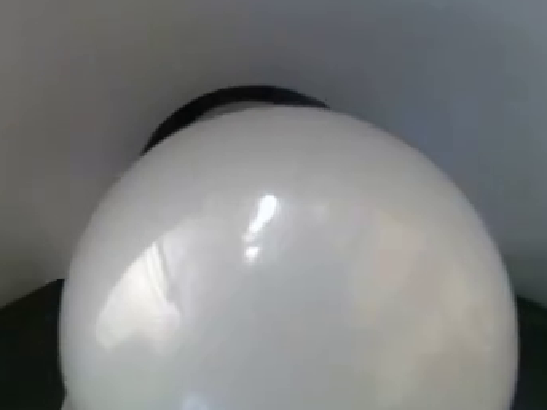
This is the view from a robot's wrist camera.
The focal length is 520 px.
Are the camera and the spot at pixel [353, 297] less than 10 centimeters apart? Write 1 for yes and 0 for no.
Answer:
1
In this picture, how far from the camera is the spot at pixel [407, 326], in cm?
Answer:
~6.3 centimeters
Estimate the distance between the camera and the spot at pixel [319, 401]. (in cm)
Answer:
~6.1 centimeters
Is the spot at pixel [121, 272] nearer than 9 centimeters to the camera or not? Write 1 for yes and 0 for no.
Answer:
1
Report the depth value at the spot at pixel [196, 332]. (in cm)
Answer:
~6.2 centimeters
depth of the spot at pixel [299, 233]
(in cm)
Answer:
~6.2 centimeters
